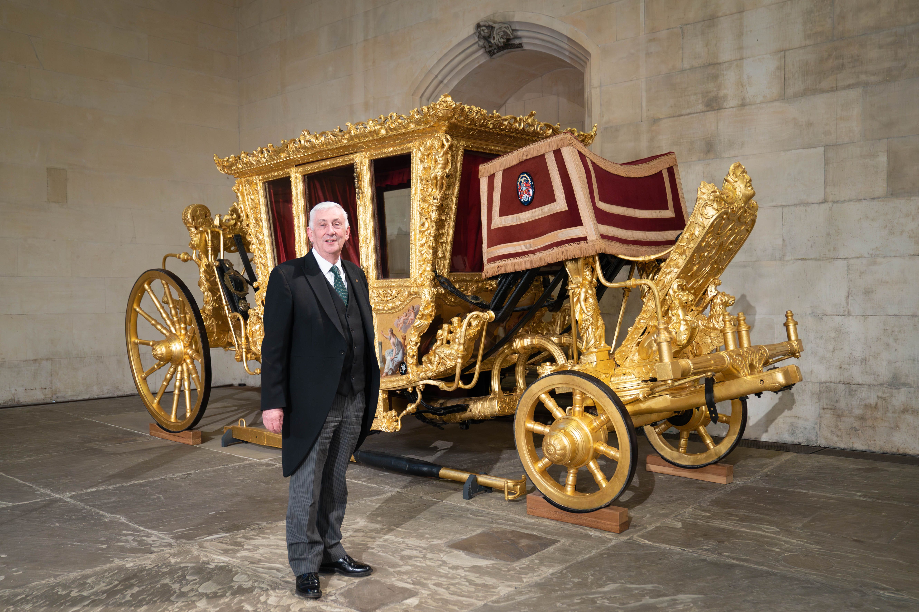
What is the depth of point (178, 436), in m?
5.320
